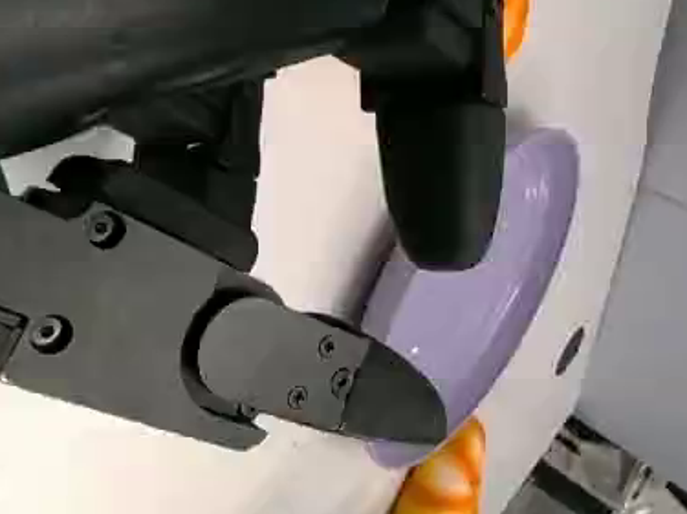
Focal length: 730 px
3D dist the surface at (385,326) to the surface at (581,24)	20.8 cm
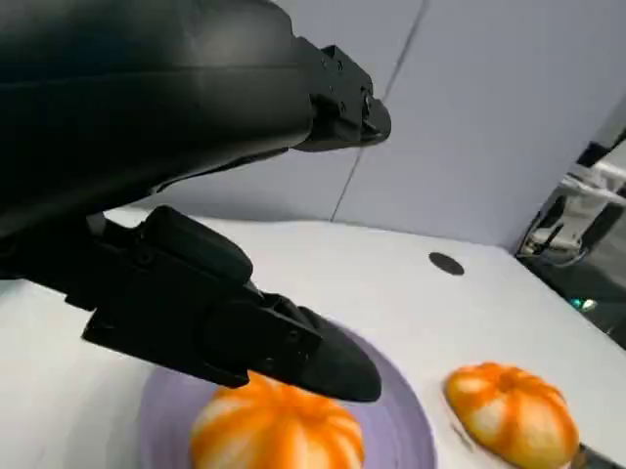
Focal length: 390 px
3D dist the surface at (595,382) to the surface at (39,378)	53.6 cm
